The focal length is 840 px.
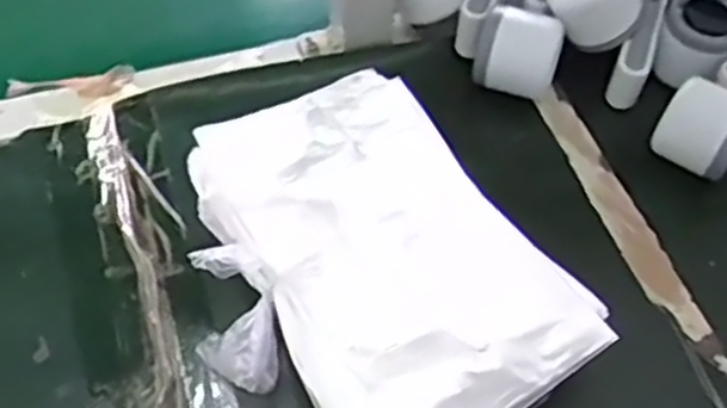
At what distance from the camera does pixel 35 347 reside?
1.628 feet

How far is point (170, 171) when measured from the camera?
0.569m

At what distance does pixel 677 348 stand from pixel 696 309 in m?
0.034

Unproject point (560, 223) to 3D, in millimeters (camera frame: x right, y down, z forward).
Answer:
(136, 14, 573)

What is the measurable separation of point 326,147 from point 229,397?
16.2cm

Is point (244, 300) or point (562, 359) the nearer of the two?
point (562, 359)

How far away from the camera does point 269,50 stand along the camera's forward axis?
2.165 feet

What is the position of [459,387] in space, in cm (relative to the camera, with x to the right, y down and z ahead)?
(5.1, 9.7, 43.6)

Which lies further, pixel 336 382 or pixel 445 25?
pixel 445 25

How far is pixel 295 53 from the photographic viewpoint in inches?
25.80

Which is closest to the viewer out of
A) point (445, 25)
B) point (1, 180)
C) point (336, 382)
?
point (336, 382)

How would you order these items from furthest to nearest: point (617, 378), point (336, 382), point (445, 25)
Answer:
1. point (445, 25)
2. point (617, 378)
3. point (336, 382)

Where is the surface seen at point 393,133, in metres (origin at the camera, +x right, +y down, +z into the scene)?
(0.019, -0.044, 0.528)

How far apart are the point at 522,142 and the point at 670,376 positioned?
0.200 meters

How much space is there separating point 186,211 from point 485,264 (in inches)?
7.91

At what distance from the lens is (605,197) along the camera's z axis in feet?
1.891

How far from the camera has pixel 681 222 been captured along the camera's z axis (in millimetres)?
583

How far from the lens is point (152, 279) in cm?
52.4

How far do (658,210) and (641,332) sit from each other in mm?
102

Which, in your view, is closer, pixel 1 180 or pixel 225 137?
pixel 225 137

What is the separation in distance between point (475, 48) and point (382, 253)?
0.215 metres

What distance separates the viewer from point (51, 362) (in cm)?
49.0

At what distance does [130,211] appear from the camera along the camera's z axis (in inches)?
21.76
